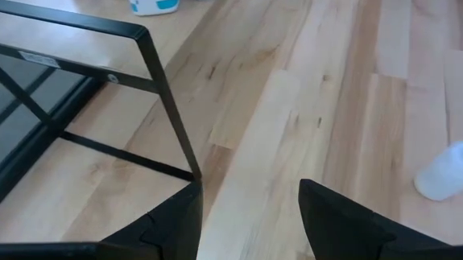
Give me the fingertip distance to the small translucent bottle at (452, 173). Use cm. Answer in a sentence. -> The small translucent bottle at (452, 173) sits 20.9 cm from the gripper's fingertips.
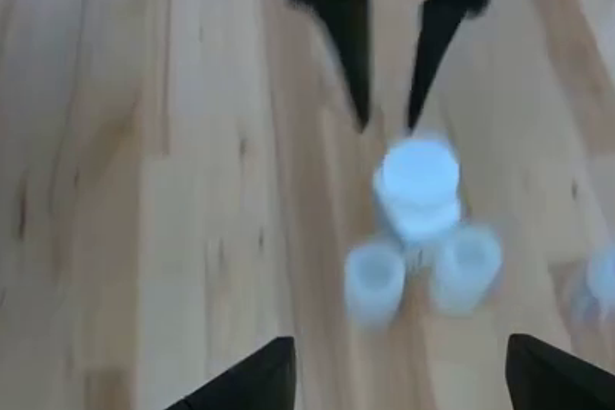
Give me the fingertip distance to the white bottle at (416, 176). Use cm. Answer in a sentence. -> The white bottle at (416, 176) sits 15.4 cm from the gripper's fingertips.
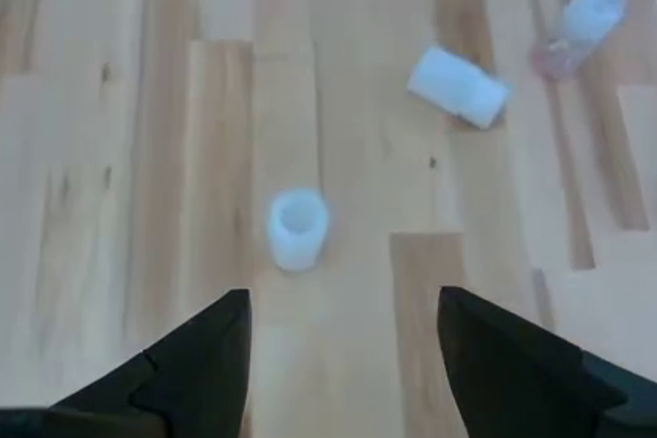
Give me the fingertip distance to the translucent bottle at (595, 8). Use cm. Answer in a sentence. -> The translucent bottle at (595, 8) sits 31.1 cm from the gripper's fingertips.
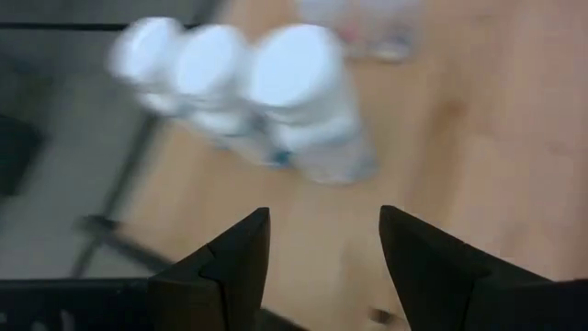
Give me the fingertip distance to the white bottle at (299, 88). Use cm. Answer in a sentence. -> The white bottle at (299, 88) sits 5.1 cm from the gripper's fingertips.
